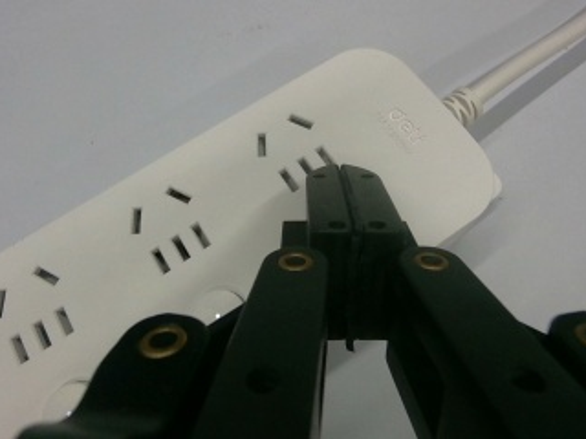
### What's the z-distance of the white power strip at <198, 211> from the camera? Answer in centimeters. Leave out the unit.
12.1

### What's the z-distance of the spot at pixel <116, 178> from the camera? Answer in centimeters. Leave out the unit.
16.2

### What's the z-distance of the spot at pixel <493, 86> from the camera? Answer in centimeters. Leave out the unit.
13.9

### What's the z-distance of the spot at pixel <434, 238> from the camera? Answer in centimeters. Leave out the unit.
11.1

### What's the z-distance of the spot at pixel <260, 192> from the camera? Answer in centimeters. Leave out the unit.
12.1

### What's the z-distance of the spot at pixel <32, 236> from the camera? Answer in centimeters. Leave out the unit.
12.1

